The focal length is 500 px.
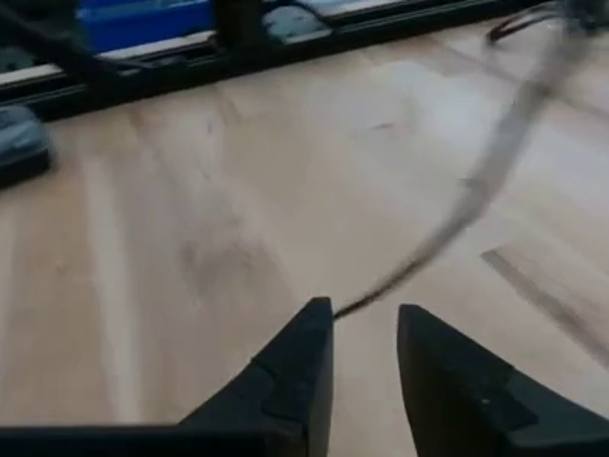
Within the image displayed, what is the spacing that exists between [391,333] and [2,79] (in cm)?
51.0

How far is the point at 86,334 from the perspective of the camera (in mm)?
230

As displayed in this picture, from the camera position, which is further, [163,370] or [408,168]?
[408,168]

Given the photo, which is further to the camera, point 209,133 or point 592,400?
point 209,133

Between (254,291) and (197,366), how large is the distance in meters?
0.047

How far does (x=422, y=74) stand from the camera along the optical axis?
1.460ft

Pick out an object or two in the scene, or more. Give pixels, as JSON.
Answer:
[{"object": "blurred strand", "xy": [488, 173]}]

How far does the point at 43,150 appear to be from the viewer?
1.165ft

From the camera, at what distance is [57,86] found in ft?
1.536

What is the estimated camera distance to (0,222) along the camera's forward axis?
1.031 ft

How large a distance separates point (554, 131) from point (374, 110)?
0.133 m

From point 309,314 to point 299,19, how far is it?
0.484m

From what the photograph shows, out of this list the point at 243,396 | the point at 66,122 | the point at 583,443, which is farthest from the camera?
the point at 66,122

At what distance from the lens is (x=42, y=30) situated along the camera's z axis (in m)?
0.412

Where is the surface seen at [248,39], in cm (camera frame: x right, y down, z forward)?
(-5.3, -18.1, 47.9)

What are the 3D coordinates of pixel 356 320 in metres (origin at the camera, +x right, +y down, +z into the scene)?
(0.023, 0.041, 0.220)

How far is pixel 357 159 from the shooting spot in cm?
33.5

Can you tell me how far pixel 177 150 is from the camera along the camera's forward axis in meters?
0.371
